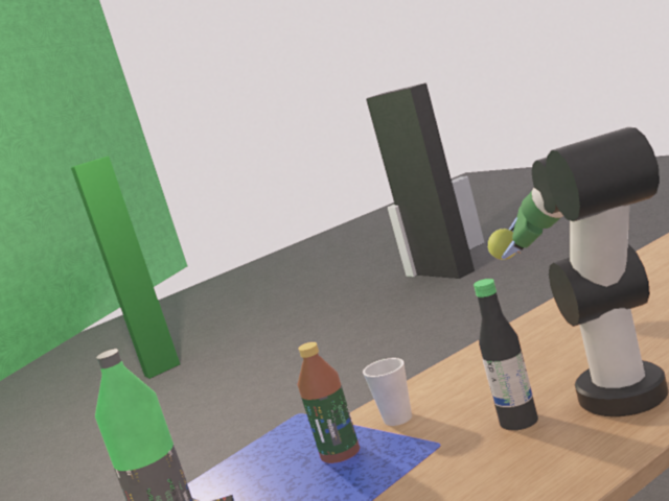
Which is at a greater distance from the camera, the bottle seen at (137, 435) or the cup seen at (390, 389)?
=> The cup
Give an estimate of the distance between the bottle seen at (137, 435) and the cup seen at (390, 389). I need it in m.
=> 0.44 m
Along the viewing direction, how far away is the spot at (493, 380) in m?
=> 1.21 m
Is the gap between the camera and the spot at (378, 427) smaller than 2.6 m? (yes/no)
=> Yes
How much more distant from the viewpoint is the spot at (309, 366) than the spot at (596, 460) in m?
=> 0.17 m
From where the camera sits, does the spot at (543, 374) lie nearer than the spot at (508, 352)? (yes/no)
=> No
